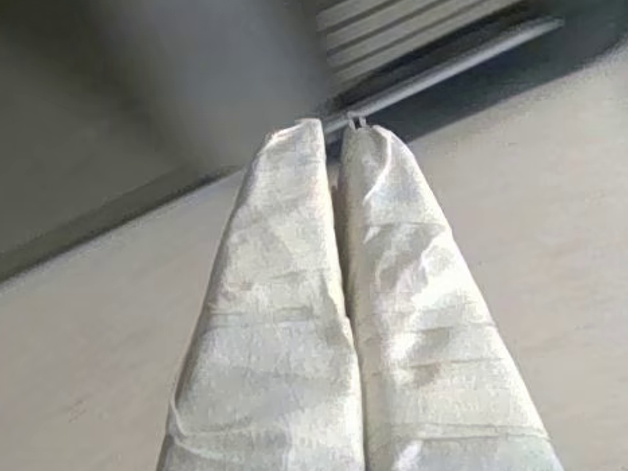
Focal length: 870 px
What's the 3D distance pixel (190, 215) to pixel (124, 299), in m?
roughly 0.05 meters
What's the 3D distance pixel (145, 312) to pixel (253, 290), in m?
roughly 0.32 meters
What's the 3D distance pixel (418, 411) to pixel (615, 191), in m?
roughly 0.33 meters
Let me know the depth of pixel (145, 312). Use m.
roughly 0.41 meters
